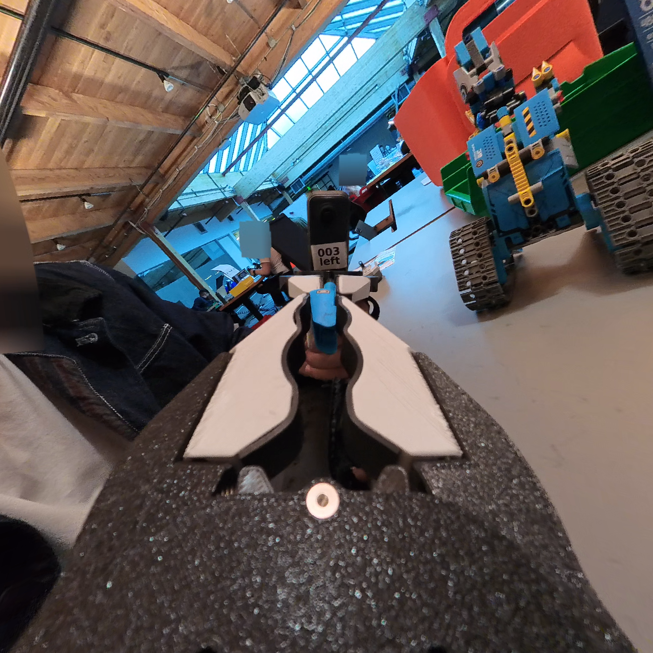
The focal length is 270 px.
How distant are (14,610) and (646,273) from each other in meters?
0.559

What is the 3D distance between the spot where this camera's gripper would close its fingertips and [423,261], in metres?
0.434

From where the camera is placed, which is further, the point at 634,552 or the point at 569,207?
the point at 569,207

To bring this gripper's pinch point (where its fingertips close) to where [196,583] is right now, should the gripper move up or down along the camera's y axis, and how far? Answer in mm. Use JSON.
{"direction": "down", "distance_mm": 54}

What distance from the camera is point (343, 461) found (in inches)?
10.04

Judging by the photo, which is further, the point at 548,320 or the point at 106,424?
the point at 106,424

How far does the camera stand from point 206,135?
445.1 centimetres

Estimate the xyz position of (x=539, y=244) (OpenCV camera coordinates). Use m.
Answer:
(0.262, -0.102, 0.338)

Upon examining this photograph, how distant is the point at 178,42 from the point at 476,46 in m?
4.366

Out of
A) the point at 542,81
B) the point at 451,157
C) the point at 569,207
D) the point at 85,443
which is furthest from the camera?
the point at 451,157

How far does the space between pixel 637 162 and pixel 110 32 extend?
4477 millimetres

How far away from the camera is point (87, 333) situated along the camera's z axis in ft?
1.074

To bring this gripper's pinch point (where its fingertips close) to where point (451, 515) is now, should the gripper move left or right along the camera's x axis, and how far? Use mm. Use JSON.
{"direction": "right", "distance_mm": 23}

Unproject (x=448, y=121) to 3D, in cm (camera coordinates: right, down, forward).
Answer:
(26.5, -44.5, 59.5)

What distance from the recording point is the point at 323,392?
337 millimetres

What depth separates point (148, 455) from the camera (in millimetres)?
63

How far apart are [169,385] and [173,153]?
5859mm

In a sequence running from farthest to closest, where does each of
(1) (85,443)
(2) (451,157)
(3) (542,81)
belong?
1. (2) (451,157)
2. (1) (85,443)
3. (3) (542,81)

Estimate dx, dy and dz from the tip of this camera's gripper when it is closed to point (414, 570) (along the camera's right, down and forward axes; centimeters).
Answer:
(1.5, 5.4, -10.9)

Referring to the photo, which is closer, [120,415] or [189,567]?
[189,567]

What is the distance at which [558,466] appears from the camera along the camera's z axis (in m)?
0.155

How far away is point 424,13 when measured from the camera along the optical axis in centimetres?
488.4

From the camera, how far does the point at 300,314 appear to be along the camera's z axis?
0.386ft

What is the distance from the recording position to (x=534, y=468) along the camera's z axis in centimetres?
16.1

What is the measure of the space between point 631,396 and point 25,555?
459 mm

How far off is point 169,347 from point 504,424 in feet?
1.352

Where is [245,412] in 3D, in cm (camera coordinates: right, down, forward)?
(-2.2, 2.3, 7.4)
